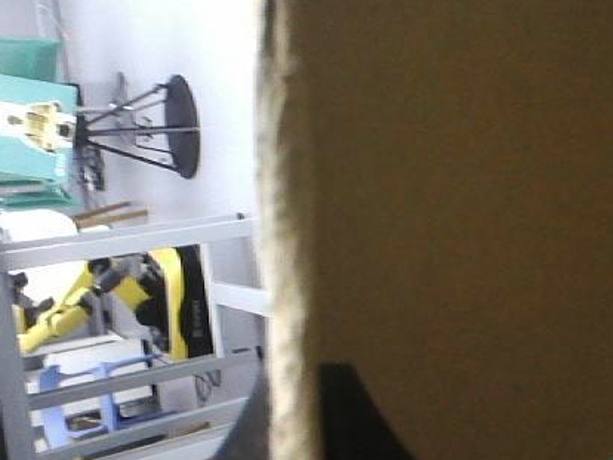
[request] In this picture, how far from the camera is the point at column 175, row 306? Measure in m. A rough figure will do. Format: JSON
[reply] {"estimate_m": 3.3}
[request] In this picture, how far from the camera is the point at column 168, row 157? Measure in m. A rough figure will do. Format: JSON
[reply] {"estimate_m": 3.6}
[request] In this picture, how far from the camera is the point at column 212, row 414? Measure in m. A rough figure will do. Format: JSON
[reply] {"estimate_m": 2.6}
